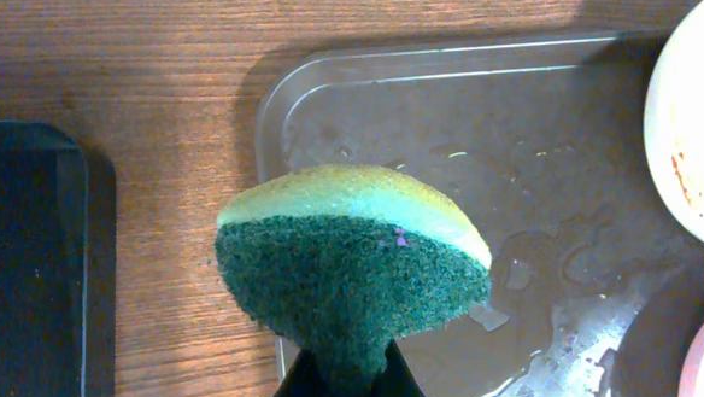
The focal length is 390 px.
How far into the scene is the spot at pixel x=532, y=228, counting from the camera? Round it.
24 cm
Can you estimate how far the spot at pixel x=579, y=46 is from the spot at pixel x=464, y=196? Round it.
12 cm
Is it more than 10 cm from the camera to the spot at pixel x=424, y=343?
yes
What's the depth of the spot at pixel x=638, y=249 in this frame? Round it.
25 cm
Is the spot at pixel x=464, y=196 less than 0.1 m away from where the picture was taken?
no
